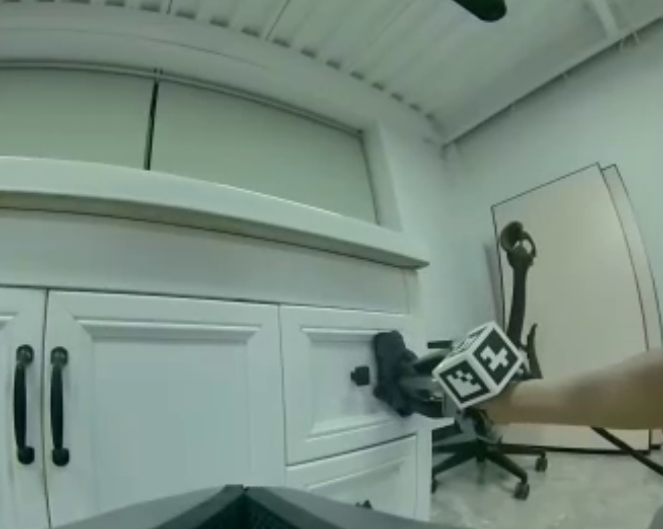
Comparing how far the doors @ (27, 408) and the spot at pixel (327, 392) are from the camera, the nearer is the doors @ (27, 408).
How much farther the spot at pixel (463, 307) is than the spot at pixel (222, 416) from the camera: 2213 millimetres.
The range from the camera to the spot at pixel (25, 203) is 223 millimetres.
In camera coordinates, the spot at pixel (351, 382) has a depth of 442 millimetres.
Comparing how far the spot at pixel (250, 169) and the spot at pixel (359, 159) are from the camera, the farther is the spot at pixel (359, 159).
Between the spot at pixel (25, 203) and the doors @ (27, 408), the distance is 218 millimetres.
